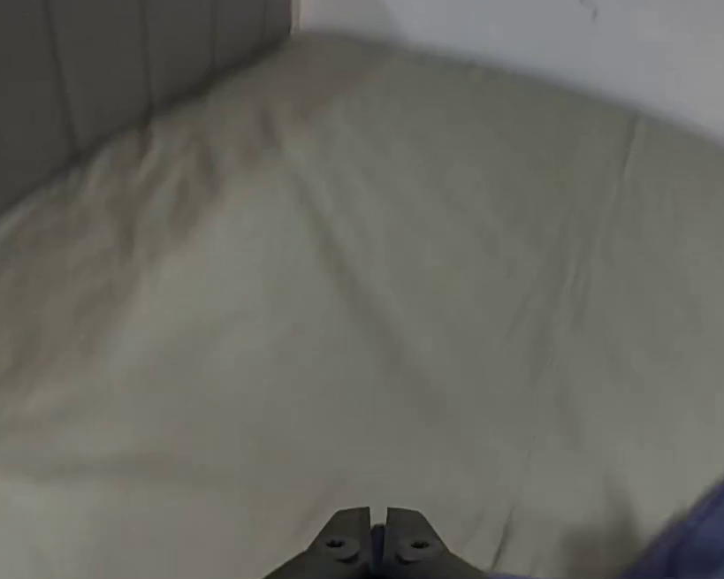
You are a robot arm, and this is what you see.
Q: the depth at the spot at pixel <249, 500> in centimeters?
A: 27.6 cm
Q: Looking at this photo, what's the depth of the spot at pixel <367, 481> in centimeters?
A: 29.3 cm
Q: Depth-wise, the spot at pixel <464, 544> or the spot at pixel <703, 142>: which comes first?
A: The spot at pixel <464, 544>
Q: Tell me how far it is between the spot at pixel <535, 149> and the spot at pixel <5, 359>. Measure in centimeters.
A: 64.5 cm
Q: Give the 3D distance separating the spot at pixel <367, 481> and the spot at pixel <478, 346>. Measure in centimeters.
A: 14.4 cm
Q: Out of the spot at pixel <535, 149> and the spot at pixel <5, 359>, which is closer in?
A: The spot at pixel <5, 359>
